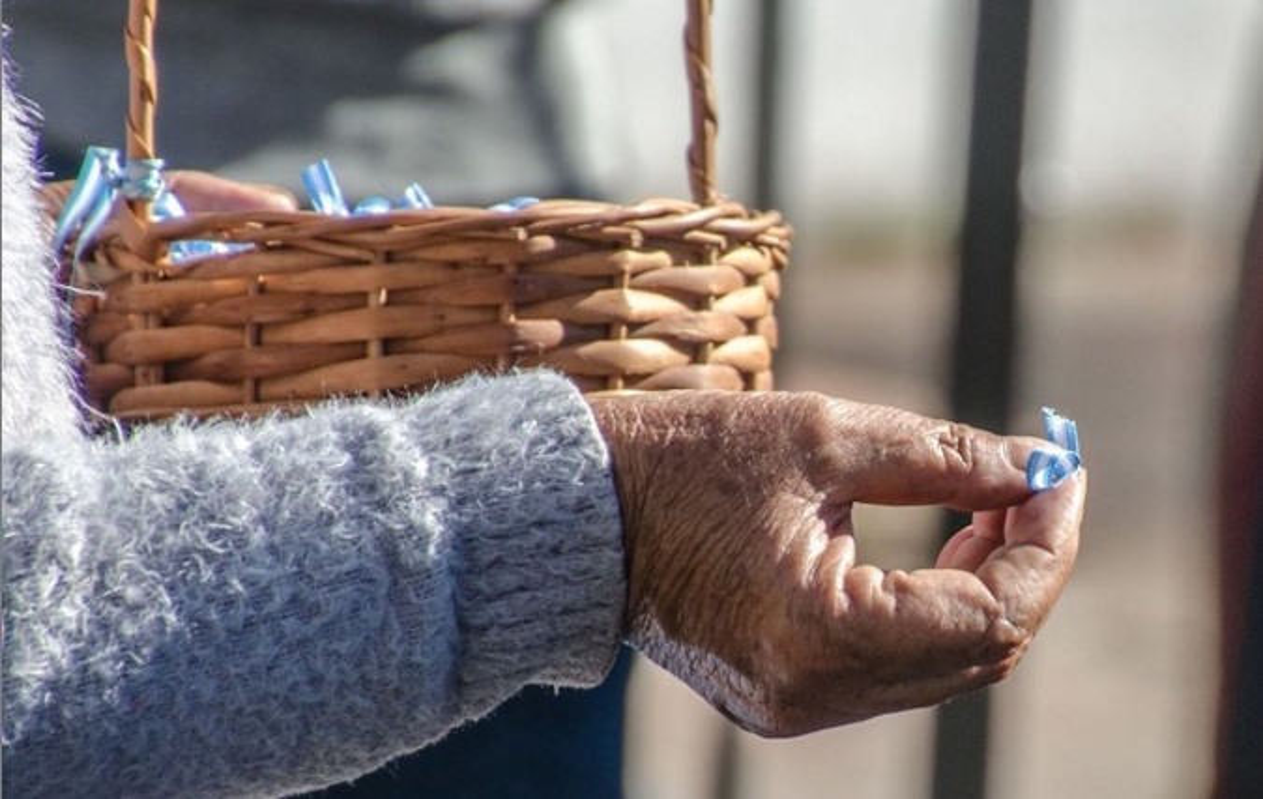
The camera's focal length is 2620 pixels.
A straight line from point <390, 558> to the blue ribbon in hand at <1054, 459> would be 20.9 centimeters long.
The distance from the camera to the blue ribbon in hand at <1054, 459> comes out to 82.0 centimeters.
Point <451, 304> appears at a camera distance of 92.5 centimeters.
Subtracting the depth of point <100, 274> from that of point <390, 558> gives -15.6 centimeters.
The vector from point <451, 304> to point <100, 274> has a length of 13.1 centimeters.
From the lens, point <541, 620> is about 81.0 centimeters away.
